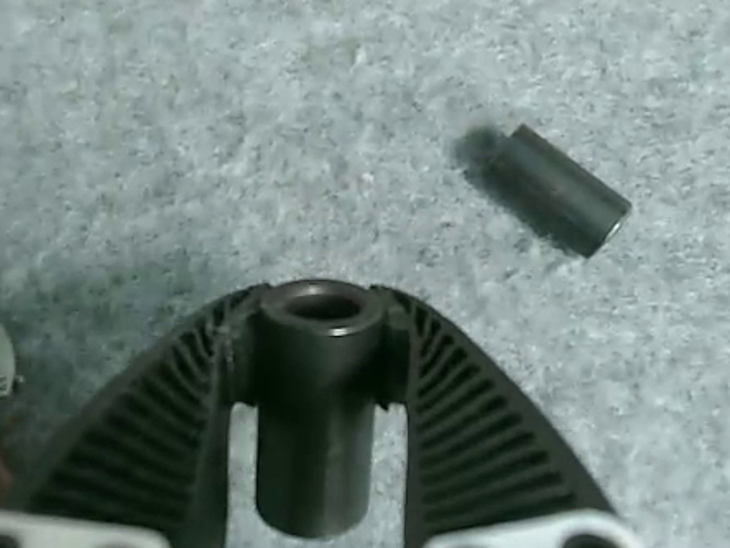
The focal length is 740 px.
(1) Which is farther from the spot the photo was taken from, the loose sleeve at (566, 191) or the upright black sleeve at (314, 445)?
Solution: The loose sleeve
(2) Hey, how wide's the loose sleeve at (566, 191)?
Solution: 2.0 cm
